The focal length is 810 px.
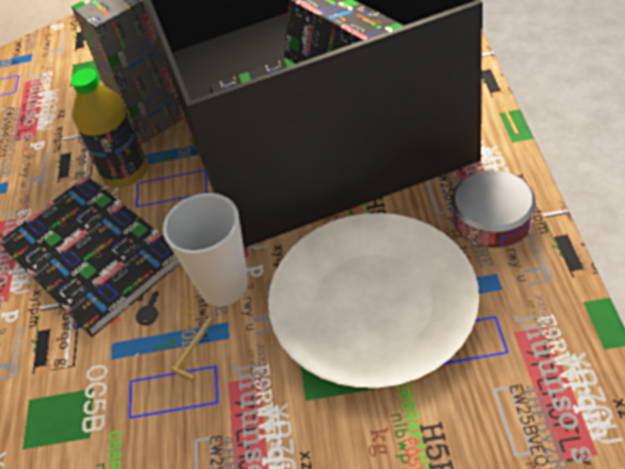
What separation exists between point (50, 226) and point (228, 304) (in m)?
0.255

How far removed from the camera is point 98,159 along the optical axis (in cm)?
96.5

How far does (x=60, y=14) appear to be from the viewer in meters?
1.262

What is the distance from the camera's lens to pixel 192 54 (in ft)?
3.771

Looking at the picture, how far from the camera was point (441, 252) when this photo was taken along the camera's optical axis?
853mm

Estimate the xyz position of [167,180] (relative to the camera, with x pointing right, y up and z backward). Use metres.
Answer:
(-0.180, 0.067, -0.998)

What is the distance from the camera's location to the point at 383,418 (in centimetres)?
76.3

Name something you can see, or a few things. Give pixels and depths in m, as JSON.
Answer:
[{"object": "can", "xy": [493, 209], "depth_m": 0.853}, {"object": "plate", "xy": [373, 299], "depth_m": 0.841}, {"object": "bottle", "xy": [106, 131], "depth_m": 0.930}, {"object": "book", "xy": [91, 253], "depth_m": 0.919}]

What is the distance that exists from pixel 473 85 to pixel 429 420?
34.3cm

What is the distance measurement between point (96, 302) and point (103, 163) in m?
0.186

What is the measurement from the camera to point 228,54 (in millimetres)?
1137

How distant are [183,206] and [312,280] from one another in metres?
0.157

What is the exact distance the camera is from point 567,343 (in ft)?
2.581

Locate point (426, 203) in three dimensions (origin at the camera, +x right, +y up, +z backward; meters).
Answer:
(0.127, 0.034, -0.916)

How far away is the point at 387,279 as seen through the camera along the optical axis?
2.804 ft
